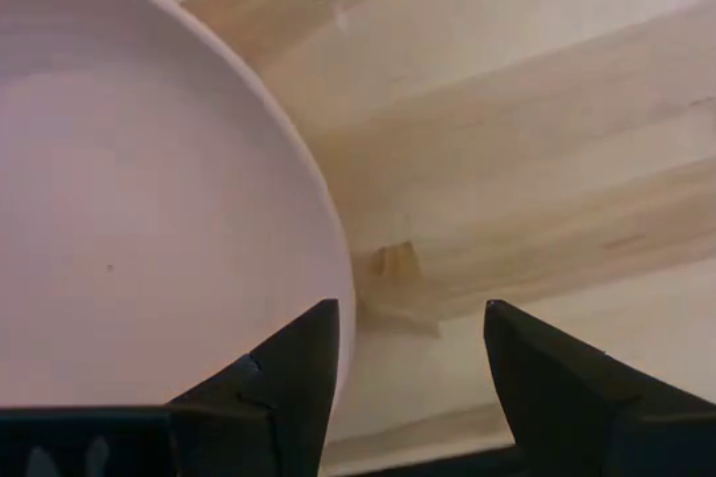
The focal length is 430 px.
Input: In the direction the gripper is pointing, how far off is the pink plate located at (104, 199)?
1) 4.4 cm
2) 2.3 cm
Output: 1
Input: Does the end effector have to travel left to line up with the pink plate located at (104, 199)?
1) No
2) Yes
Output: 2
